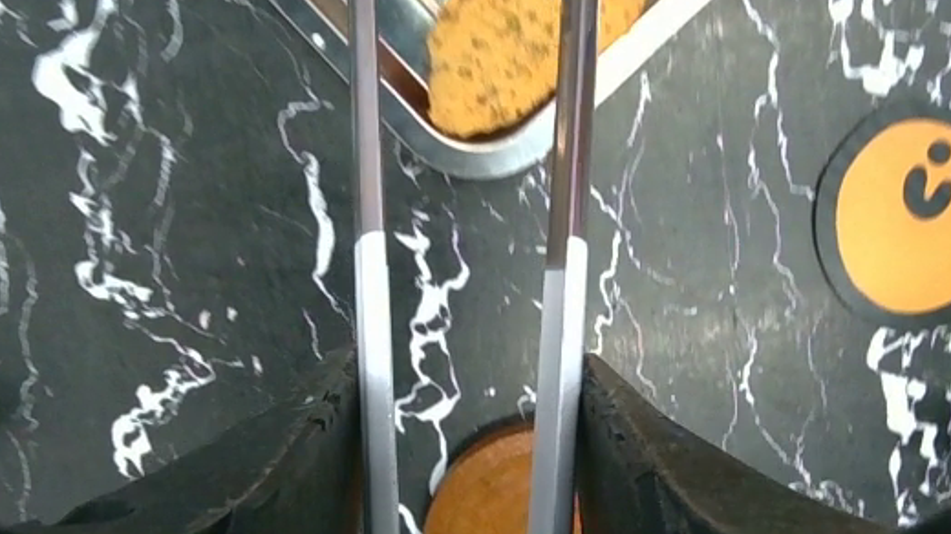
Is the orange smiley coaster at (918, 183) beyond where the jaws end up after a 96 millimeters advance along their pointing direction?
Yes.
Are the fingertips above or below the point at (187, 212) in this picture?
Below.
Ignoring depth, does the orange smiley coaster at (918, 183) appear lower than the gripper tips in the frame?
No.
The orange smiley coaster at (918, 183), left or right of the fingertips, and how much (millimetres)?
Right by 173 millimeters.
